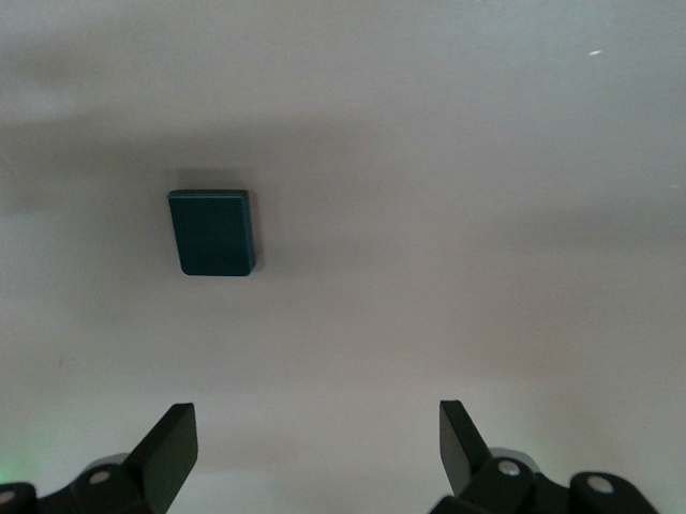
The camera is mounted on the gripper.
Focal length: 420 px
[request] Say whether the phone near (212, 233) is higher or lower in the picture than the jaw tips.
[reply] higher
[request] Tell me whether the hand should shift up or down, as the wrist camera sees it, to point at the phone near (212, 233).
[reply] up
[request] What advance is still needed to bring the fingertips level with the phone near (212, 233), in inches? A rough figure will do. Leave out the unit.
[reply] 9
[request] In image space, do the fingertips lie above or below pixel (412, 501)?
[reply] above
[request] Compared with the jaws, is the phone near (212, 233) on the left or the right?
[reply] left
